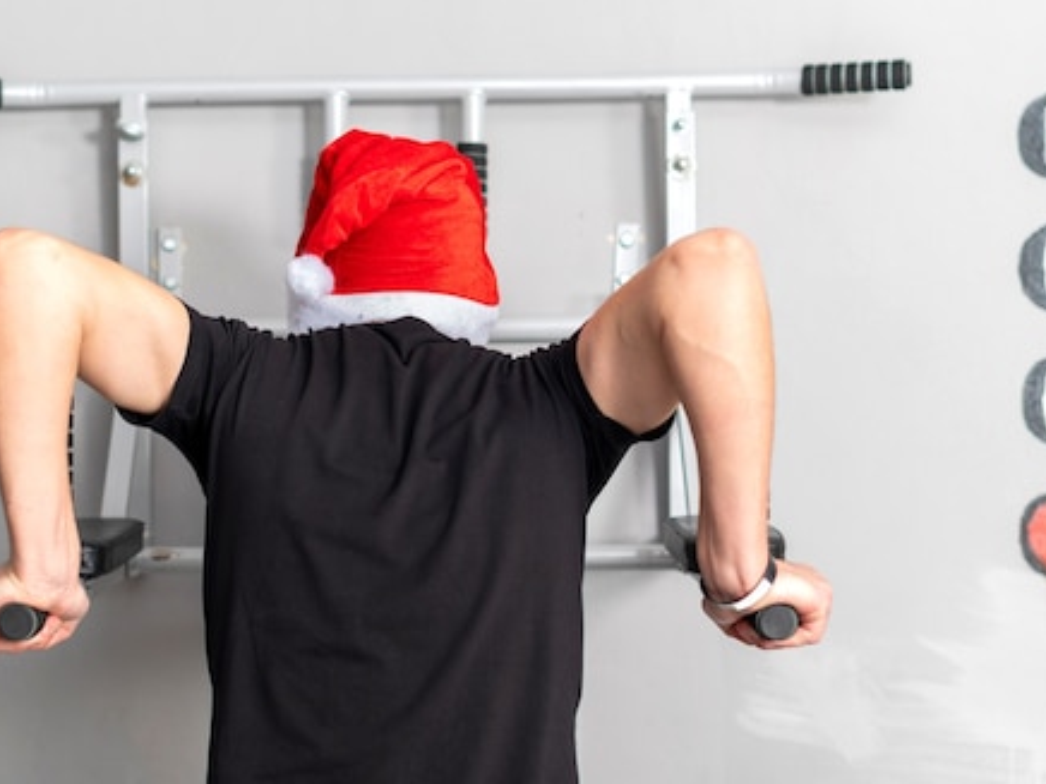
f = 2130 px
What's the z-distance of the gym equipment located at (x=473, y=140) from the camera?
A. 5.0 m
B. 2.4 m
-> B. 2.4 m
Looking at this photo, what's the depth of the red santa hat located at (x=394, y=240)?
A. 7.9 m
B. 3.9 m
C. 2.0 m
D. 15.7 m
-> C. 2.0 m
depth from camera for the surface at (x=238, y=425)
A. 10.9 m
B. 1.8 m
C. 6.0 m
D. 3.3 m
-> B. 1.8 m
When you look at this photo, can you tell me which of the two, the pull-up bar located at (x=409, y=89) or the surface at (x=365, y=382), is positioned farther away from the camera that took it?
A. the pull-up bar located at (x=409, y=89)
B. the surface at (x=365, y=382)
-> A. the pull-up bar located at (x=409, y=89)
